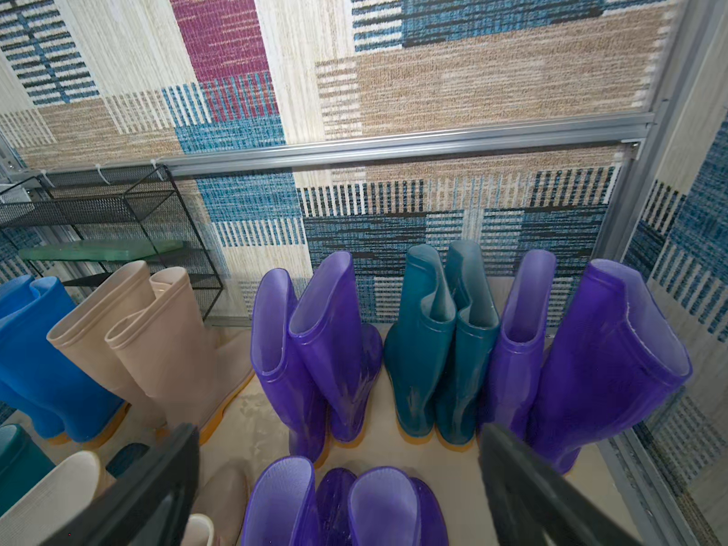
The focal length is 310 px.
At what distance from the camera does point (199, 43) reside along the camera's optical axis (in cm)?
46.9

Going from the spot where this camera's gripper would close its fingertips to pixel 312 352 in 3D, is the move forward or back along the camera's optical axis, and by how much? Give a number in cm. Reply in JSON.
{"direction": "forward", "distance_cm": 26.0}

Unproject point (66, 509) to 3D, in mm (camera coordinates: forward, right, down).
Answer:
(218, -228, 169)

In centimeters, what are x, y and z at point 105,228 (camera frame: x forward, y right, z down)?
(67.1, -60.9, -9.8)

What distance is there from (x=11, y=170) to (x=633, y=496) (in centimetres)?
125.6

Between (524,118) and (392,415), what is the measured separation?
50.5 centimetres

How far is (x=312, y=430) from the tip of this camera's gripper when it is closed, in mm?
392

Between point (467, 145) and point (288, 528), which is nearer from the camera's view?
point (288, 528)

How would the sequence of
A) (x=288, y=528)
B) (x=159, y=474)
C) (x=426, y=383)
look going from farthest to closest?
(x=426, y=383) → (x=288, y=528) → (x=159, y=474)

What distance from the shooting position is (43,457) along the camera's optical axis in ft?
0.93

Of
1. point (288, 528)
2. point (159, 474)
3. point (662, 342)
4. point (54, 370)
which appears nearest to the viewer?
point (159, 474)

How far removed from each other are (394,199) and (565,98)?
0.948 feet

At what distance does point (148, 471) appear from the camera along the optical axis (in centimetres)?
7.1

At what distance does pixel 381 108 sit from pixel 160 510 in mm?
537

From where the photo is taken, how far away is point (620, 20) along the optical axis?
42.4 centimetres

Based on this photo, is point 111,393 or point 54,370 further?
point 111,393

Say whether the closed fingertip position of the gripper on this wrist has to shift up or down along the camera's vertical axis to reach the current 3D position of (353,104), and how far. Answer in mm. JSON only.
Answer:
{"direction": "up", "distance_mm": 310}

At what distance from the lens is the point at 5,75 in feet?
1.70

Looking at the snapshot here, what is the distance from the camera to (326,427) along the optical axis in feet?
1.62

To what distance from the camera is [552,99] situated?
18.89 inches

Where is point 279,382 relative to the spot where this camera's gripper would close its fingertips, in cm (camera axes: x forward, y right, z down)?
(22.3, -8.3, 5.8)

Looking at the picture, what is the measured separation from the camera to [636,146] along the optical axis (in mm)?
493

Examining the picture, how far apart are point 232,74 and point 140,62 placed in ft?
0.54

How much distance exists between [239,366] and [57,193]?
1.763 feet

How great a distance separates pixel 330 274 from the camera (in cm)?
42.7

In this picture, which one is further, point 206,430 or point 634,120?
point 206,430

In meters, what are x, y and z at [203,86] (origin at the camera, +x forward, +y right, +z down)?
(0.505, -0.279, -0.300)
